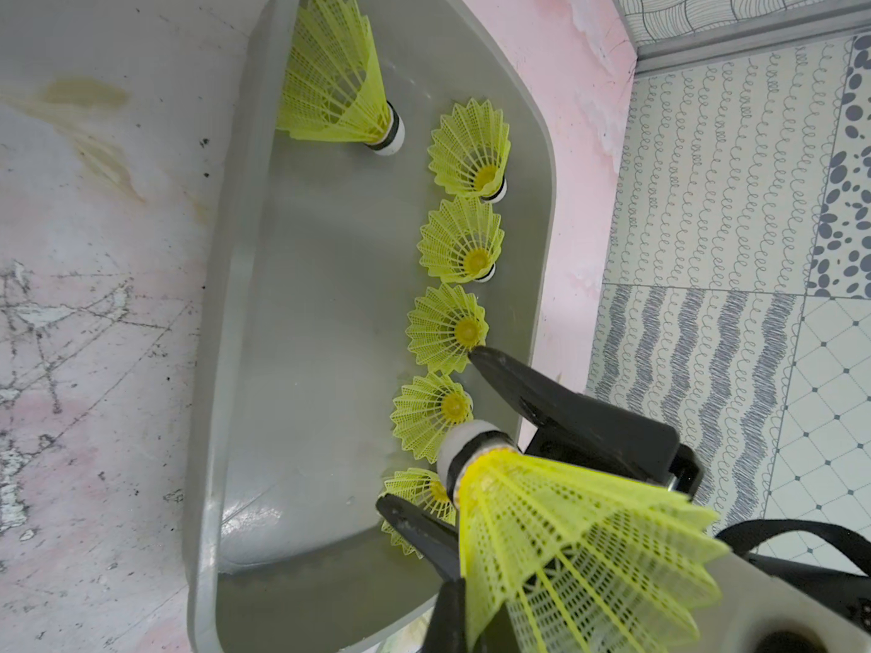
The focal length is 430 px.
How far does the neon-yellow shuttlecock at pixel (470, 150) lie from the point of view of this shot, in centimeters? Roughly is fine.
32 cm or so.

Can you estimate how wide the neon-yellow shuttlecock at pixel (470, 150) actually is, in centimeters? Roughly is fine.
It's about 6 cm across.

